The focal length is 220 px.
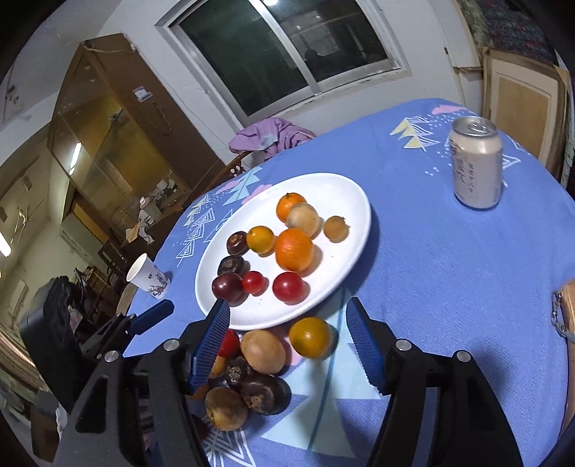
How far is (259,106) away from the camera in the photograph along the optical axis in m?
1.288

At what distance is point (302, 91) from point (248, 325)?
4.645 ft

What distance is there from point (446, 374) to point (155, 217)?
153.8 centimetres

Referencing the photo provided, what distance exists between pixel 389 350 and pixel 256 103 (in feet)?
5.204

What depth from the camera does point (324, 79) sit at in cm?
105.6

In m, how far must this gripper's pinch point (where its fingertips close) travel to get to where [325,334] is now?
0.059

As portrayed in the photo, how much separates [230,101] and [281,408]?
1610 mm

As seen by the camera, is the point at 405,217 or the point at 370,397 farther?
the point at 405,217

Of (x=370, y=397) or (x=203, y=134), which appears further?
(x=203, y=134)

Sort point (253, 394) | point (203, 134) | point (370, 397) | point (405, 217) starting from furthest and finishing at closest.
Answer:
1. point (203, 134)
2. point (405, 217)
3. point (253, 394)
4. point (370, 397)

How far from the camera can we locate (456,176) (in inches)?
7.12

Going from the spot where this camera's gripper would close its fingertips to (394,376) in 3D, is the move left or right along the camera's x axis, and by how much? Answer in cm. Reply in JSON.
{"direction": "right", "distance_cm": 3.7}

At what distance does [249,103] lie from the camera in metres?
1.275

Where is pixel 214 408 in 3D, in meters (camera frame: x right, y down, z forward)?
(-0.067, 0.145, 0.149)

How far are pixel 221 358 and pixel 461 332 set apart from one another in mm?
223

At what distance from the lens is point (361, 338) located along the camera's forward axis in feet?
0.294

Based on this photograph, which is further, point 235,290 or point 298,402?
point 235,290

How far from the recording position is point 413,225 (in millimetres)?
218

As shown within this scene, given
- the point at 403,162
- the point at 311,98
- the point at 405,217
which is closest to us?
the point at 405,217

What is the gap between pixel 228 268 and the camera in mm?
289

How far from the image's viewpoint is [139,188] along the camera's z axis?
1372mm

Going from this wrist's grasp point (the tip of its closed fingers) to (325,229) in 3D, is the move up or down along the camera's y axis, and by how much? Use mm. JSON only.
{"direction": "up", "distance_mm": 54}

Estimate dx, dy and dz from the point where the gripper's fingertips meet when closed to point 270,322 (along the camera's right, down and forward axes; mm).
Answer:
(-18, 31, 58)

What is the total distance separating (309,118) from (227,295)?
48.83 inches

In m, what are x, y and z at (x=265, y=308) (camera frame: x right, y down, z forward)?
(-0.027, 0.071, 0.239)

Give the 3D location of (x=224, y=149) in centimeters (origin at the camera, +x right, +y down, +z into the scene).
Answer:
(-45.2, -66.5, 140.3)

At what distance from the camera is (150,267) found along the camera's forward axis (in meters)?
0.383
